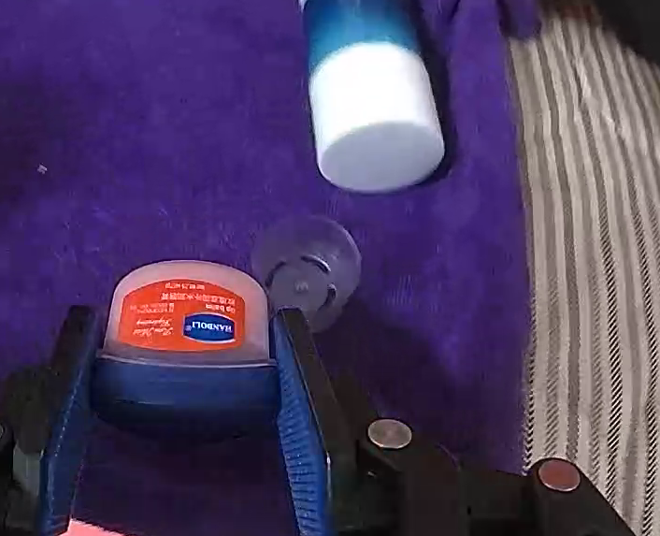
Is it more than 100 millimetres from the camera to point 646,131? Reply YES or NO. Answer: YES
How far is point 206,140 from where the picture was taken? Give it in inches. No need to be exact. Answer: 7
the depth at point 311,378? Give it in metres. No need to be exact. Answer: 0.10
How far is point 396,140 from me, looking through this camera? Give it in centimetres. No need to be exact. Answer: 15
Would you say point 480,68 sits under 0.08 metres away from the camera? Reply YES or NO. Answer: NO
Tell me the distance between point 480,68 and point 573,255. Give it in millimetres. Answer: 67
